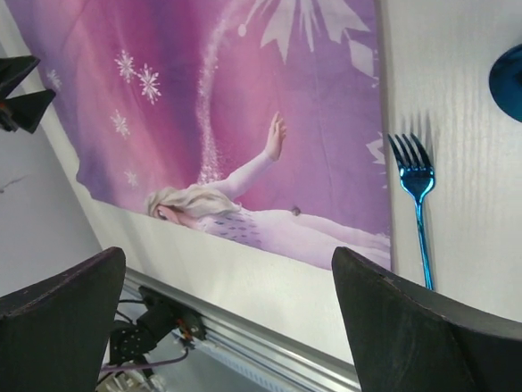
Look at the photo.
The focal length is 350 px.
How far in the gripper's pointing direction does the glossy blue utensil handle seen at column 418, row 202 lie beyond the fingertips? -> 9.0 centimeters
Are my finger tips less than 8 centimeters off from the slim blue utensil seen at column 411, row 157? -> nope
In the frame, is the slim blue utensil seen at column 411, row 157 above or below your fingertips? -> above
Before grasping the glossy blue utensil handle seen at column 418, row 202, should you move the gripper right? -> yep
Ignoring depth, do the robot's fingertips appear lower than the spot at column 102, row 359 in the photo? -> nope
